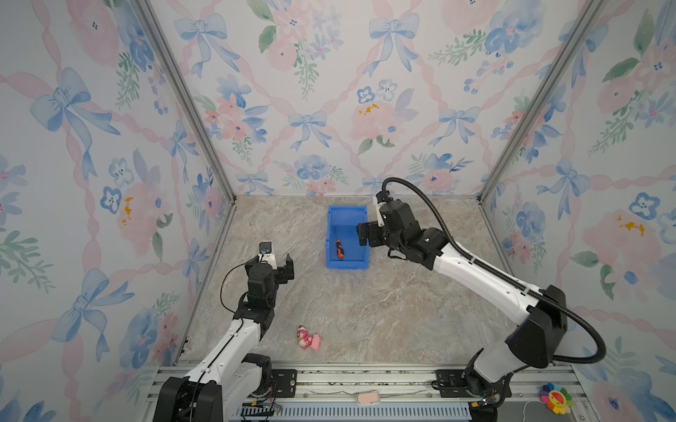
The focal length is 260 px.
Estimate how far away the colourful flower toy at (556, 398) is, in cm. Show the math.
Physical span ≈ 7.2 cm
Opposite edges: (548, 407), (565, 388)
Span in the image = √((565 - 548)² + (407 - 388)²) = 25 px
Distance from the camera = focal length × physical span / span in the image = 260 × 7.2 / 25 = 74.9 cm
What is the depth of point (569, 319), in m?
0.78
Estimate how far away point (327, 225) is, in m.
0.98
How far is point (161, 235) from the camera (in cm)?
77.5
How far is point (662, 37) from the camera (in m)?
0.56
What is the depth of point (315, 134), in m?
1.02
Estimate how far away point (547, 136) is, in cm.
88.0
